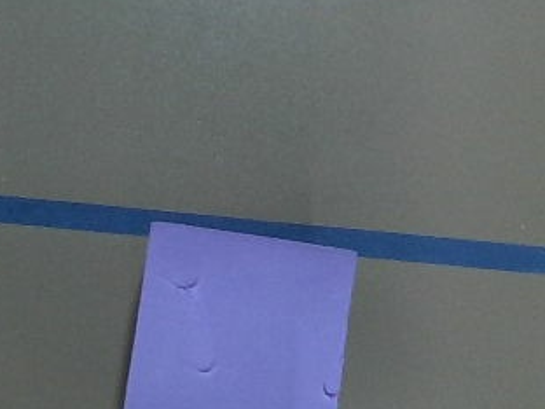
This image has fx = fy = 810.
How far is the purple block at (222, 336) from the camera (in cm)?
19.1
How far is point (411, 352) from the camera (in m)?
0.237
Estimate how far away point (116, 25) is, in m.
0.232
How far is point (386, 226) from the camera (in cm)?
23.7
